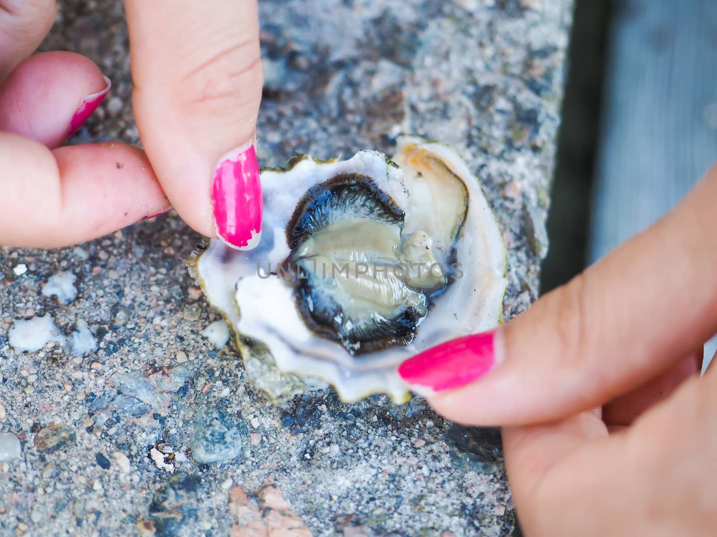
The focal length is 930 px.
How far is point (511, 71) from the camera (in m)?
0.181
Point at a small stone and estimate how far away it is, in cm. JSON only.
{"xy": [214, 436], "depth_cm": 14.0}
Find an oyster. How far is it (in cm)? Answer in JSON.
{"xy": [358, 270], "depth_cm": 15.0}
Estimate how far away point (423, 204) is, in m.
0.156
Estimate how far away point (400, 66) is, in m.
0.178
